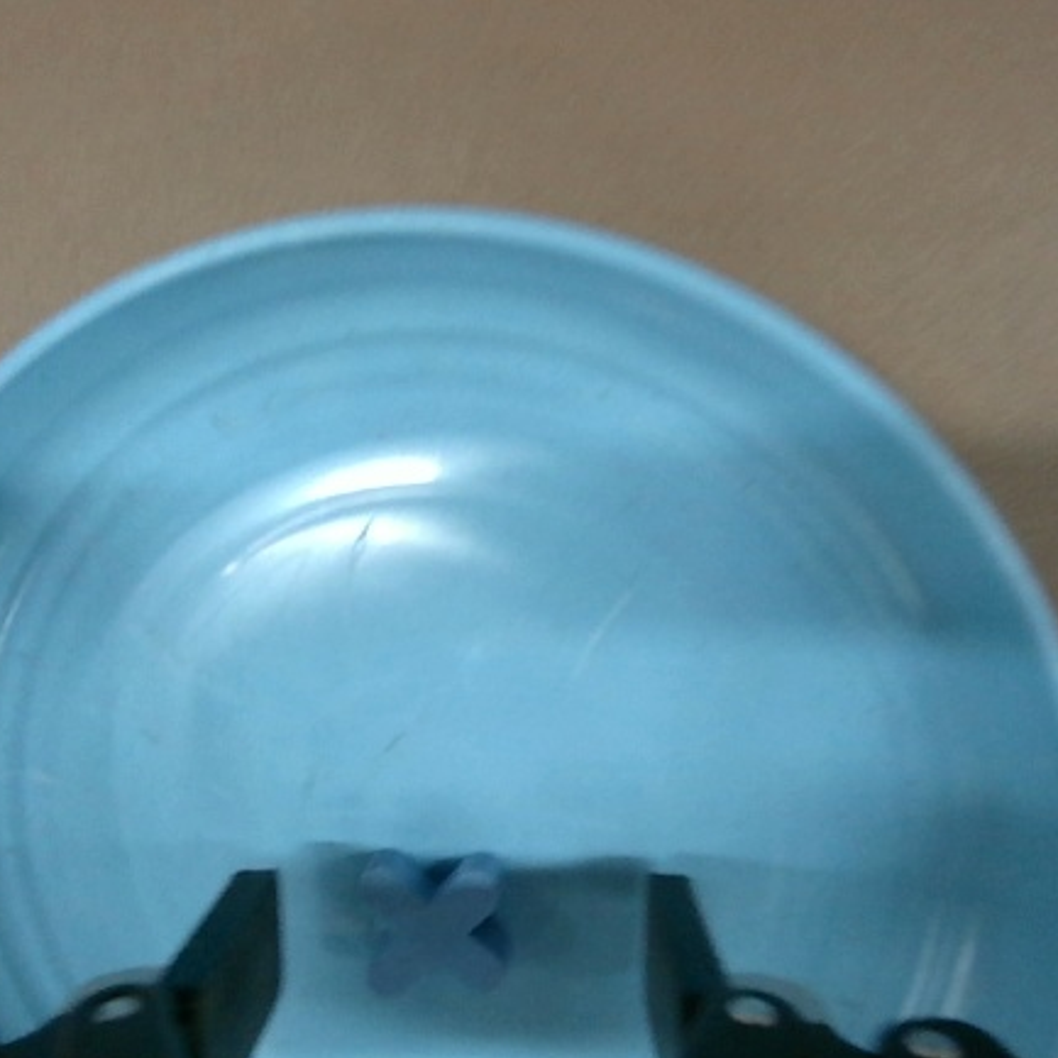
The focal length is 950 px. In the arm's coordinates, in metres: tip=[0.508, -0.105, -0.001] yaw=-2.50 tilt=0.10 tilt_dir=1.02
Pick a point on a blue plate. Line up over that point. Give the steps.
Blue plate: pixel (431, 533)
Where the gripper would land: (459, 952)
Error right in the image ≈ -0.003 m
Error up in the image ≈ 0.073 m
Image right, in the arm's axes = (cos(yaw), sin(yaw)) = (cos(-2.50), sin(-2.50)) = (-0.801, -0.598)
Image up, in the arm's axes = (-sin(yaw), cos(yaw)) = (0.598, -0.801)
Move = error right · image right + error up · image up = -0.003 · (-0.801, -0.598) + 0.073 · (0.598, -0.801) = (0.046, -0.057) m
Target = tip + move = (0.508, -0.105) + (0.046, -0.057) = (0.554, -0.162) m
Distance to move = √(0.046² + (-0.057)²) = 0.073 m
Already lined up (within 0.02 m)? 0.073 ≥ 0.02, so no
